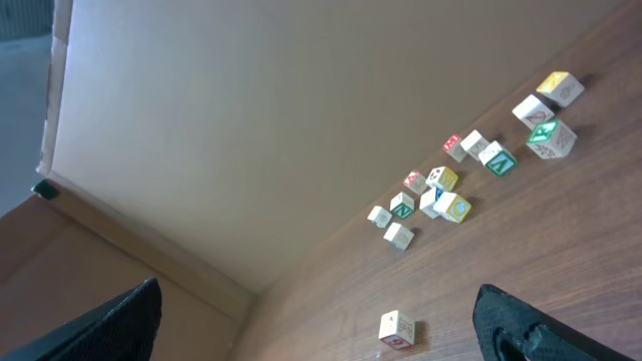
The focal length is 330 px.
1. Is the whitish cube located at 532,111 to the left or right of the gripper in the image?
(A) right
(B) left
A
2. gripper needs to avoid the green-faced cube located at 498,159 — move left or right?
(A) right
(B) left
B
